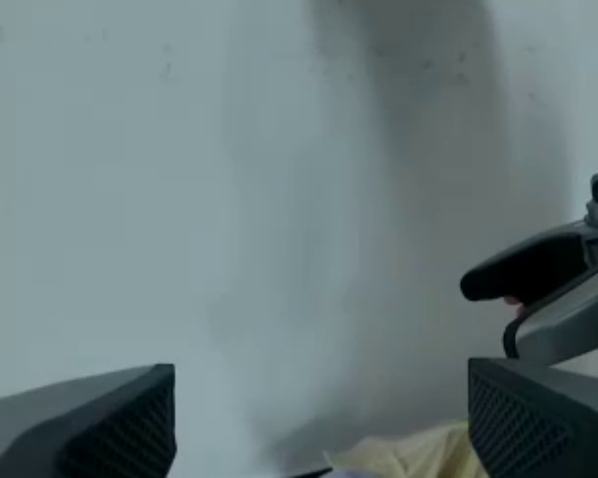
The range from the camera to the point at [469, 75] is 0.335 m.
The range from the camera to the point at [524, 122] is 0.387 m.
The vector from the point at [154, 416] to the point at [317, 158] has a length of 0.302 m.
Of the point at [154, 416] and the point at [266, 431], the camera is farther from the point at [266, 431].
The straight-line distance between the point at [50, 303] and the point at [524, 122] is 0.732 m.
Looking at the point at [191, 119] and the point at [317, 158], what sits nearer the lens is the point at [191, 119].
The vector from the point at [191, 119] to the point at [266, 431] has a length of 0.517 m.
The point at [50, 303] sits 0.311 m from the camera.
